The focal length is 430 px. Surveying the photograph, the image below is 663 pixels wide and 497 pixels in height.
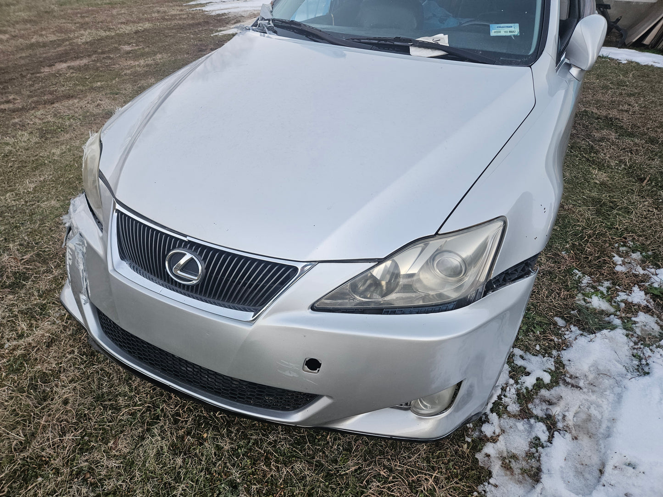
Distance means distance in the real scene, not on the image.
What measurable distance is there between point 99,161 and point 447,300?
133 cm

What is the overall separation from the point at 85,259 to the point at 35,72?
6.07m

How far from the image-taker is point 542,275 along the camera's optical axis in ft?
7.73

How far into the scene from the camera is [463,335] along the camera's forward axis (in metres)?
1.16

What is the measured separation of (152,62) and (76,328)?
17.1ft

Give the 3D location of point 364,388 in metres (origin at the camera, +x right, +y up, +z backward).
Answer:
(0.09, -0.39, -1.20)

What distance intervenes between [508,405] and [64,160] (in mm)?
3753

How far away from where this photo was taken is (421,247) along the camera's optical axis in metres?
1.20

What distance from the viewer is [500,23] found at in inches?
79.4

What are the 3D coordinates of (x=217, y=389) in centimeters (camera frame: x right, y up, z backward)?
(-36, -45, -136)

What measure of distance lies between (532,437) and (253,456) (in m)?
1.02

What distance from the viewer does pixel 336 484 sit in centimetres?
148

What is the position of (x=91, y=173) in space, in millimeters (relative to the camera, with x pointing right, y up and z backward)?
(-909, 285, -1632)

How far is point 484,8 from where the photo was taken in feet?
6.88

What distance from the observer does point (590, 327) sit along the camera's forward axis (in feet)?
6.73

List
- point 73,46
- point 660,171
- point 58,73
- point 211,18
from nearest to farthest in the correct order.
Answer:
point 660,171, point 58,73, point 73,46, point 211,18

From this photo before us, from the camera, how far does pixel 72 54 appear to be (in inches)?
266

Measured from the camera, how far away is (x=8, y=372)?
1843 millimetres

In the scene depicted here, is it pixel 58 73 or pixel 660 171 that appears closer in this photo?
pixel 660 171

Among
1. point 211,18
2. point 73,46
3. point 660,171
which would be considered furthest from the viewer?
point 211,18

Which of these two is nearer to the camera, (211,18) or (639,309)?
(639,309)

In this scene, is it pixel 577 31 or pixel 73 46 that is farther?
pixel 73 46

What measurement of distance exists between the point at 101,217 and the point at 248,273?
0.67 meters
